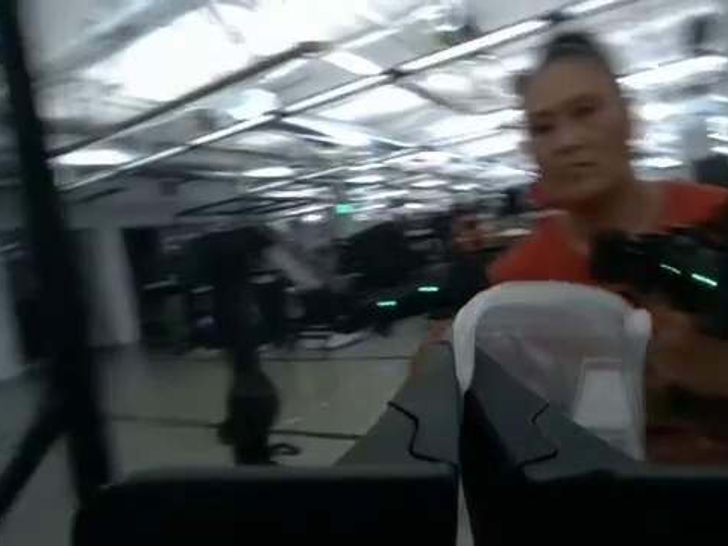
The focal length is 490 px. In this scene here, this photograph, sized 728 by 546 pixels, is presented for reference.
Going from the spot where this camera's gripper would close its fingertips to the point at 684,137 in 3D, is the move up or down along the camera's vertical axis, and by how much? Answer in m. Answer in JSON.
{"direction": "up", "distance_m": 1.015}

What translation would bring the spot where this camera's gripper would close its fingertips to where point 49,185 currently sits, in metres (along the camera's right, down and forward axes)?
(-0.364, -0.116, 0.461)

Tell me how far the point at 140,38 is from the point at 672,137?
3972 mm

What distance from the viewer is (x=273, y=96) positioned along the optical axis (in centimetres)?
445.7

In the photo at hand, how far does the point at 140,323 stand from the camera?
16.760 feet

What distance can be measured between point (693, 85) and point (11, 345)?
5957 millimetres

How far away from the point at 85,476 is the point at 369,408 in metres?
3.020

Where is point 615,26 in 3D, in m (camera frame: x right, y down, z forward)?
(1.772, -1.741, 3.310)

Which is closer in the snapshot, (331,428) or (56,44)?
(331,428)

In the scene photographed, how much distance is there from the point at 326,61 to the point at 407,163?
119.9 centimetres

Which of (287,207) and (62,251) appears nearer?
(62,251)

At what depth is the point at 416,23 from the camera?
11.970ft

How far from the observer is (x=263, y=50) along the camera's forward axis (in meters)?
3.929

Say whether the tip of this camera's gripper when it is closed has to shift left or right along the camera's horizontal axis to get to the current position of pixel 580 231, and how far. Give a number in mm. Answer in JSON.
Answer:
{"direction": "right", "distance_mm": 265}

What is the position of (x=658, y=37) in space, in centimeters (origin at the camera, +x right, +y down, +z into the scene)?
(209.1, -167.4, 329.3)

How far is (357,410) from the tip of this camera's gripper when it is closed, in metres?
3.497

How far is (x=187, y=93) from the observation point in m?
4.389

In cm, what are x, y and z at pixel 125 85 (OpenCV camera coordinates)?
(-197.7, -156.1, 426.4)

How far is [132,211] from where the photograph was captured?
5.039 metres

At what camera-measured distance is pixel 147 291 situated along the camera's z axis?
5130mm

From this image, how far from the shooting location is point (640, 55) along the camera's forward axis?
132.26 inches

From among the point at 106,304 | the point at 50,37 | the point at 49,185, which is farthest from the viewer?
the point at 106,304

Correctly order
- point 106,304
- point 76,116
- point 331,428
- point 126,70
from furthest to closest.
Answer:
1. point 106,304
2. point 76,116
3. point 126,70
4. point 331,428

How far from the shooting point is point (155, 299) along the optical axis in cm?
515.7

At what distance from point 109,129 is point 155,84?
0.682 m

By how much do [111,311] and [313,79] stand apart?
2967 millimetres
